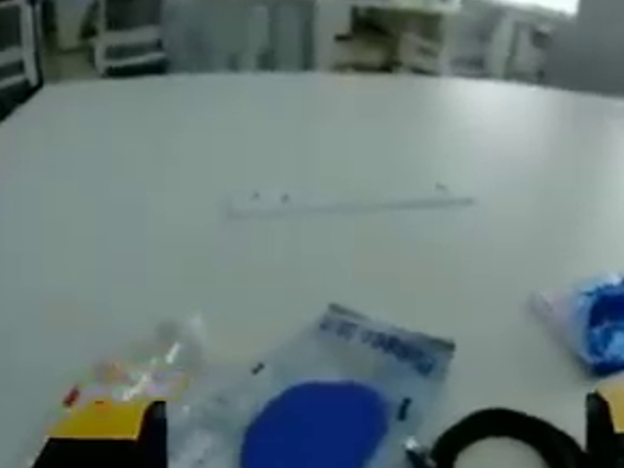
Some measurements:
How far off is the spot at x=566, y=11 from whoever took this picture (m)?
Roughly 2.651m.

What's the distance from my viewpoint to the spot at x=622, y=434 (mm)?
Roughly 76mm.

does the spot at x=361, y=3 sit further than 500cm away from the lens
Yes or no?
No.

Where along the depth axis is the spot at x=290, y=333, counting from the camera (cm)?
Roughly 35.2cm.

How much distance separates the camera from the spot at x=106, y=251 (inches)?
Roughly 16.6in.

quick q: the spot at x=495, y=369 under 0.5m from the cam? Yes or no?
Yes.

